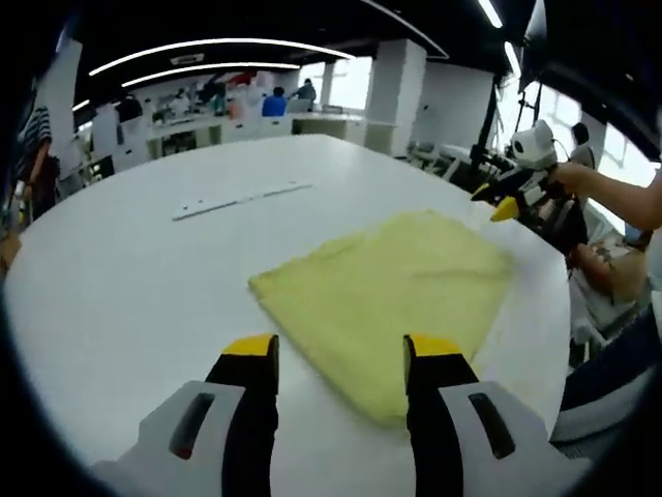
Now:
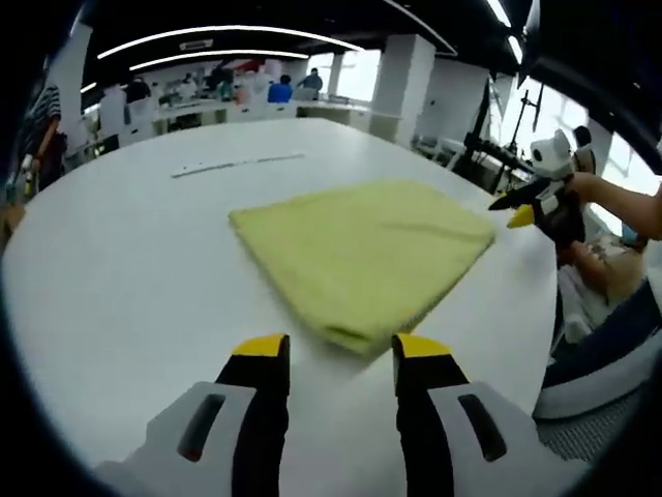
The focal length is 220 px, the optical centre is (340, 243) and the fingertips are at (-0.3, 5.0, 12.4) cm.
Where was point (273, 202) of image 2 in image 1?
[292, 256]
